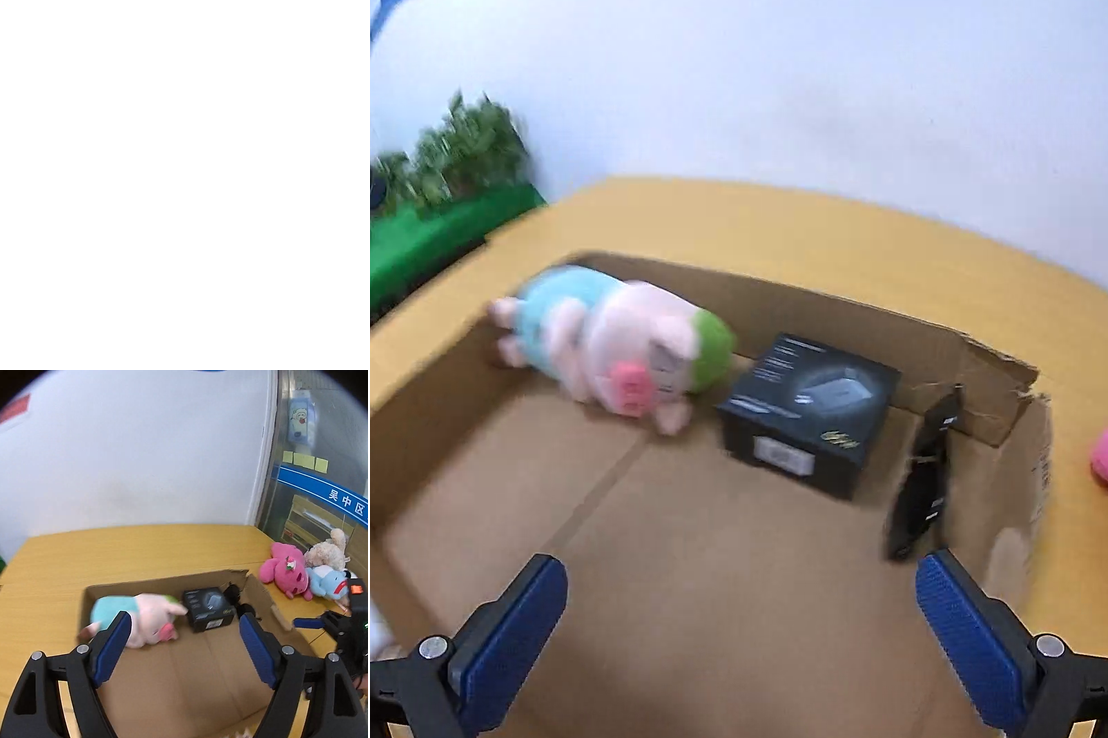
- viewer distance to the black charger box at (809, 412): 26 centimetres.
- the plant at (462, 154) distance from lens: 87 centimetres.
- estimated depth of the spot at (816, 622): 20 centimetres.
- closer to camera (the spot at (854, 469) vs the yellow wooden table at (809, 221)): The spot at (854, 469).
